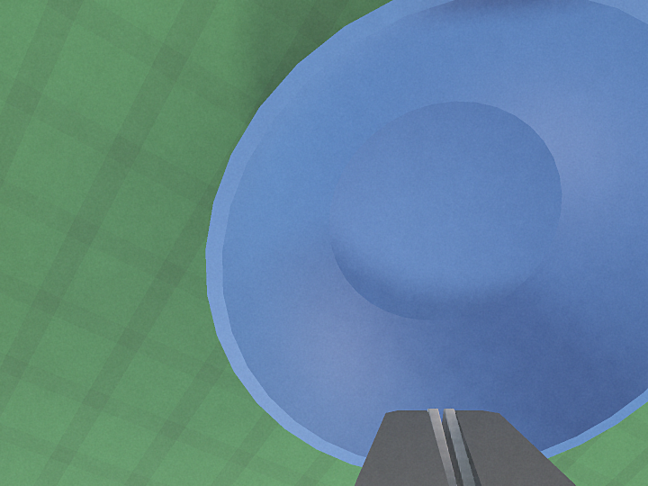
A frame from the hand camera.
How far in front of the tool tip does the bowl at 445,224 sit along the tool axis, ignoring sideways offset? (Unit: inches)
Measured along the approach axis, the fingertips are short of the bowl at 445,224 by 2.5 inches.

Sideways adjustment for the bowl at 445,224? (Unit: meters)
Laterally, the bowl at 445,224 lies away from the gripper tips by 0.012 meters right.

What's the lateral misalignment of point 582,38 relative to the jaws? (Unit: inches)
Taken left-right from the claw, point 582,38 is located 1.2 inches right.

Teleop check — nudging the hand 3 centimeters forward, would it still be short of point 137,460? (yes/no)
Yes.

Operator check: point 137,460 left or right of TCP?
To line up with point 137,460, the gripper must shift left.

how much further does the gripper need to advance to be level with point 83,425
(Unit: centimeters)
The forward offset of point 83,425 from the gripper's fingertips along the gripper's axis is 5.8 centimeters.

